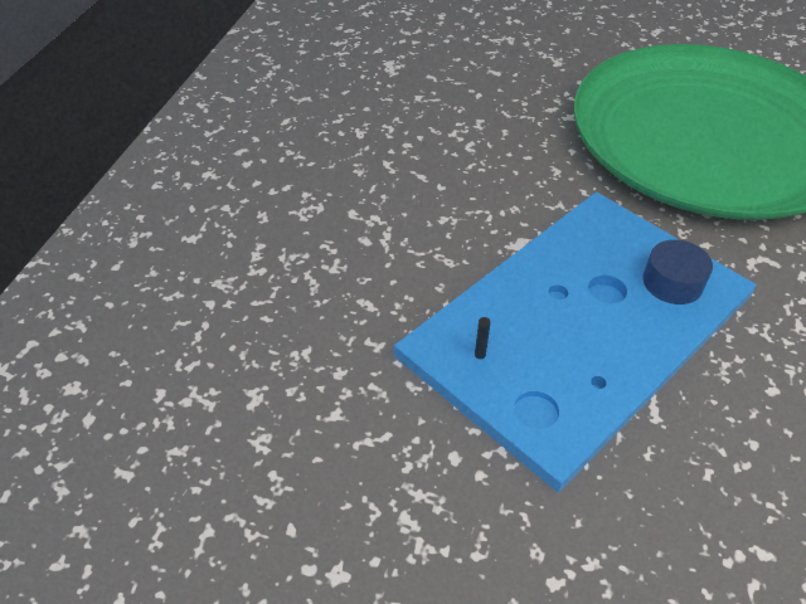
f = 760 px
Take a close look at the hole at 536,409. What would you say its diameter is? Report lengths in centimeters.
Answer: 2 cm
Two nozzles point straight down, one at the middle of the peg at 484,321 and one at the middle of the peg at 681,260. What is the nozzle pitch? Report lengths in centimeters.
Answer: 12 cm
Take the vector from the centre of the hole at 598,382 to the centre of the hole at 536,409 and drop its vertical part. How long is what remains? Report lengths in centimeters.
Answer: 4 cm
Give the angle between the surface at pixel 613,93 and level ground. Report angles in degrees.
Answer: 21 degrees
